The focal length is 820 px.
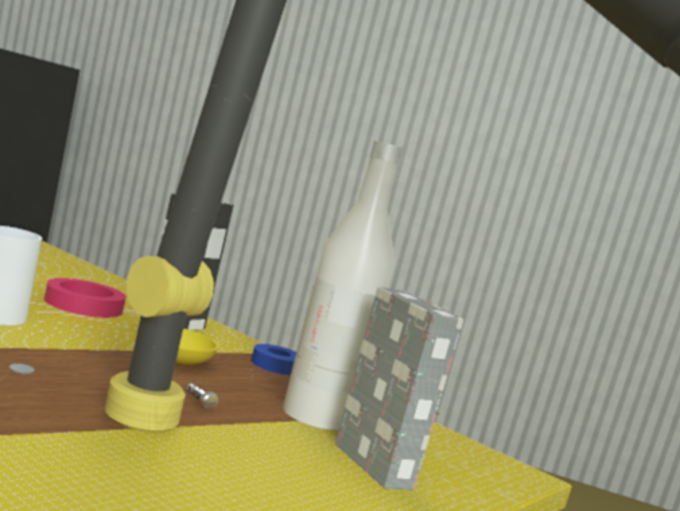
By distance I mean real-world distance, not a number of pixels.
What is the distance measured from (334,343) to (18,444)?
34.2 cm

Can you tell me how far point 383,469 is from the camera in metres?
0.746

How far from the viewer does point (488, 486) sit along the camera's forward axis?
0.824m

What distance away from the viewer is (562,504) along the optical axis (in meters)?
0.893

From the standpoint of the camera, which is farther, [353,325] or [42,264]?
[42,264]

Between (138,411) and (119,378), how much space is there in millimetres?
43

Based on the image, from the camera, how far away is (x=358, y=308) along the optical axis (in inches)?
33.21

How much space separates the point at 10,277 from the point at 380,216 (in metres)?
0.430

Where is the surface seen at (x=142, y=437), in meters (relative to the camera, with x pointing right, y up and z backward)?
(-0.174, -0.161, -0.702)

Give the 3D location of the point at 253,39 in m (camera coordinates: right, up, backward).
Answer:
(-0.071, 0.176, -0.671)

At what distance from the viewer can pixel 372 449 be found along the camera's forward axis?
2.511ft

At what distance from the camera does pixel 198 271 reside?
724mm

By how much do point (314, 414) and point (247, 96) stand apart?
1.145 ft

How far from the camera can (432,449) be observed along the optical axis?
0.890 metres

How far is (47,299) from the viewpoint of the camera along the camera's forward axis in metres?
1.057
